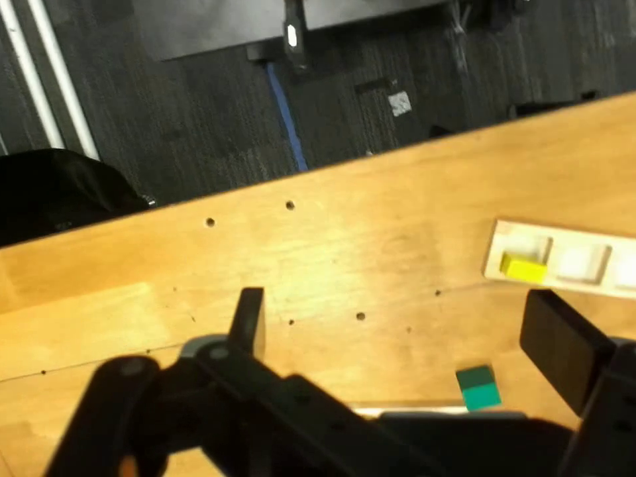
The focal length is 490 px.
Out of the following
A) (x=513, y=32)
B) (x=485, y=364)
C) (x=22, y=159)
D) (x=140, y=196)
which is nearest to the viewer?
(x=485, y=364)

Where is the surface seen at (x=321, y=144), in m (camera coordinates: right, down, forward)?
(0.010, -0.263, 1.366)

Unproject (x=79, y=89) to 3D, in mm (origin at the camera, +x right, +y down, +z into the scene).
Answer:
(-681, -424, 1371)

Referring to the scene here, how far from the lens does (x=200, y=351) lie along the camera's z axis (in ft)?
0.377

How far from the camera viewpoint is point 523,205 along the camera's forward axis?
0.440 m

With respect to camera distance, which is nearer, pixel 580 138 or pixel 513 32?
pixel 580 138

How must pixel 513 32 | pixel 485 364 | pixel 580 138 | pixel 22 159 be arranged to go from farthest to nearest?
1. pixel 513 32
2. pixel 22 159
3. pixel 485 364
4. pixel 580 138

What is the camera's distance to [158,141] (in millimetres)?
1396

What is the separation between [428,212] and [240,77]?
1023mm

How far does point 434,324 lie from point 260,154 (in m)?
1.002

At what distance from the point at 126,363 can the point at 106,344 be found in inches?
18.11

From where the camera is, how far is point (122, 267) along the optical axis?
1.611 feet

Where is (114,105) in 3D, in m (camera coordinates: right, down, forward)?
(-0.580, -0.382, 1.376)

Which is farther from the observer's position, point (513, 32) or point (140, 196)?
point (140, 196)

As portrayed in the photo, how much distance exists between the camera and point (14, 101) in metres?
1.392

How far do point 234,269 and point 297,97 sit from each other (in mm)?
949

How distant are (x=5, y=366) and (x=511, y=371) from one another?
1.785ft

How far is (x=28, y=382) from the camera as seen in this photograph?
0.539 m

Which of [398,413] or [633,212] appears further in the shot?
[398,413]

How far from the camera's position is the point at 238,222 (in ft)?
1.542

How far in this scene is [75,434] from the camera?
87mm

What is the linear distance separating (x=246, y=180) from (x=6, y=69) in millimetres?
749

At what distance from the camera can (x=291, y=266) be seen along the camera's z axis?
18.73 inches
